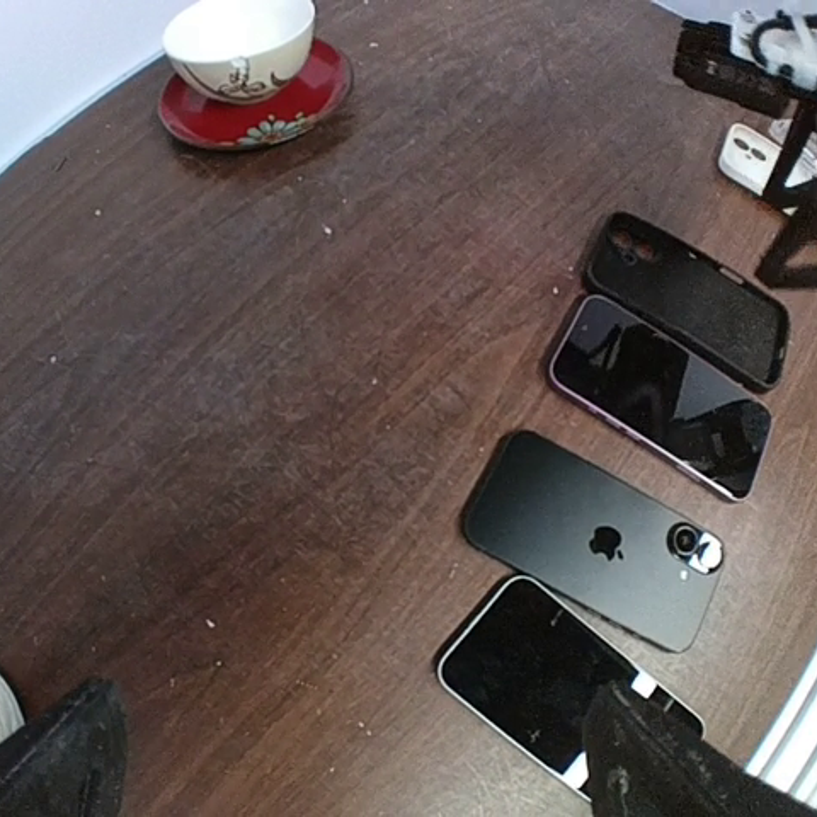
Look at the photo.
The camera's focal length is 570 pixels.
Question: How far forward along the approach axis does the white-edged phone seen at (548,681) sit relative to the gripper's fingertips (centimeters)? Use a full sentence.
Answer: The fingertips would draw level with the white-edged phone seen at (548,681) after a forward move of 12.0 centimeters.

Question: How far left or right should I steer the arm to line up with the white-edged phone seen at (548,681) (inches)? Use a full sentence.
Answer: The sideways correction needed to align the end effector with the white-edged phone seen at (548,681) is 3.8 inches to the right.

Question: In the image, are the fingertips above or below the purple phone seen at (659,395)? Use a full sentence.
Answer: The fingertips appear below the purple phone seen at (659,395) in the image.

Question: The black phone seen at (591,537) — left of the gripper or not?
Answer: no

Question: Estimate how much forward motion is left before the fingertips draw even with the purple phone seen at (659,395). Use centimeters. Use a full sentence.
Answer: The remaining forward travel before the fingers are even with the purple phone seen at (659,395) is 22.7 centimeters.

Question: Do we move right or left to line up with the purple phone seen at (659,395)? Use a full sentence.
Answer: To bring the tool in line with the purple phone seen at (659,395), nudge it right.

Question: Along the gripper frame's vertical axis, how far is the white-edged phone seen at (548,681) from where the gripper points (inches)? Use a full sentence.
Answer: The gripper's vertical error to the white-edged phone seen at (548,681), expressed in its own frame, is 5.4 inches down.

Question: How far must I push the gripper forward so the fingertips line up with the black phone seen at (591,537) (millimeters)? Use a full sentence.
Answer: Looking down the gripper's axis, the fingertips are behind the black phone seen at (591,537) by 171 millimeters.

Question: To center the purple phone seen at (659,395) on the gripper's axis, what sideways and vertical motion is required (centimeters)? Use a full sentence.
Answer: To center the purple phone seen at (659,395) on the tool axis, the gripper moves 18.1 centimeters to the right and 2.4 centimeters down.

